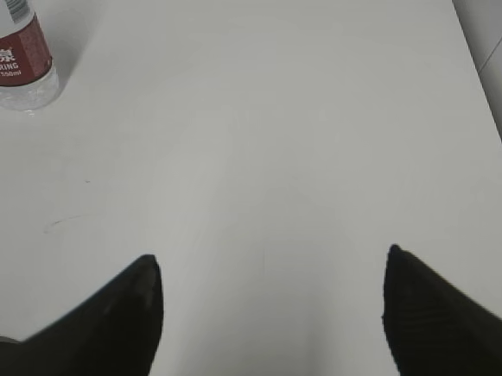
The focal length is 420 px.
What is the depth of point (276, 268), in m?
0.351
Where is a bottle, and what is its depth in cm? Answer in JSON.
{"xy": [29, 82], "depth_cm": 38.6}
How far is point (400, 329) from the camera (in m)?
0.109
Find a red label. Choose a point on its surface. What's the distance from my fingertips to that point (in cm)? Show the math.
Where the fingertips would meet: at (274, 280), depth ≈ 12.1 cm
Red label: at (26, 59), depth ≈ 37.1 cm
Forward = object depth - fingertip depth = 37.1 - 12.1 = 25.0 cm
Right of the fingertips ≈ -21.7 cm
Down from the fingertips ≈ -14.0 cm
Straight-line distance = √(forward² + right² + down²) = √(25.0² + (-21.7)² + (-14.0)²) = 35.9 cm
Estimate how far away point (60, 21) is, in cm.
49.0
